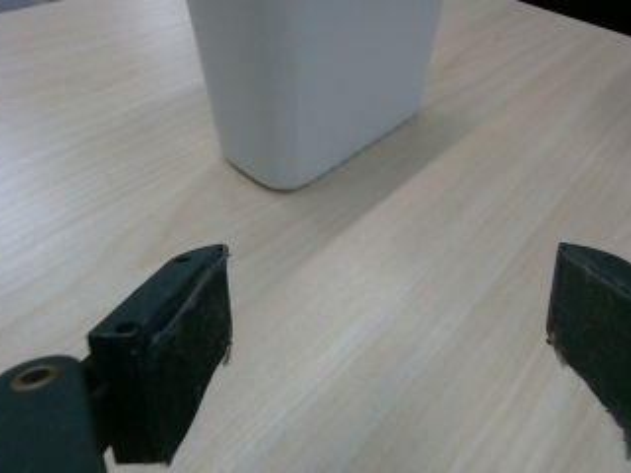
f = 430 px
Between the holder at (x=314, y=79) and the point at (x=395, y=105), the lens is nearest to the holder at (x=314, y=79).
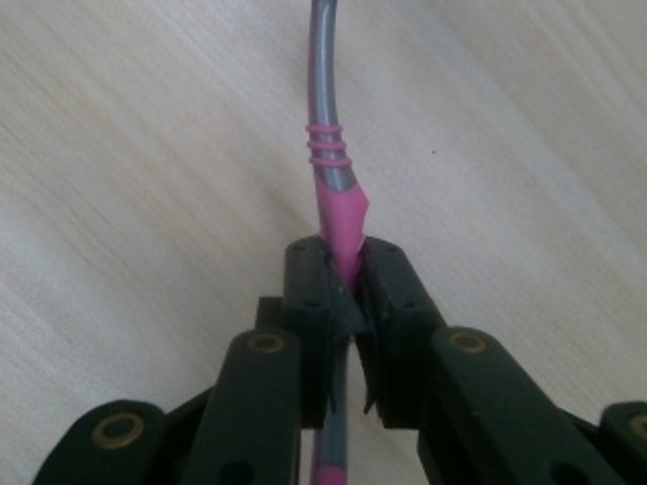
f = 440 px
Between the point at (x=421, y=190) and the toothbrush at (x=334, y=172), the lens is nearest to the toothbrush at (x=334, y=172).
